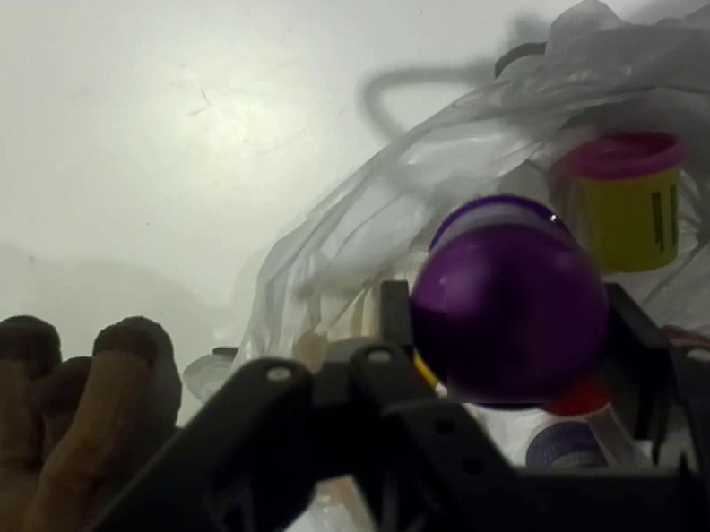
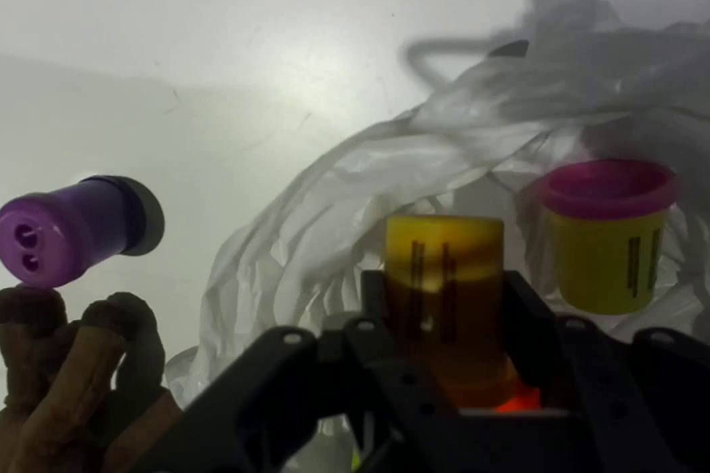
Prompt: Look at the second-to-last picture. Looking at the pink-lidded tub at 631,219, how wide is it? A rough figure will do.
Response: 4 cm.

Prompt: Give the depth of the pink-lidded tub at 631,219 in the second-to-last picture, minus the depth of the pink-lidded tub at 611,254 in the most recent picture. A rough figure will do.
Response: 10 cm.

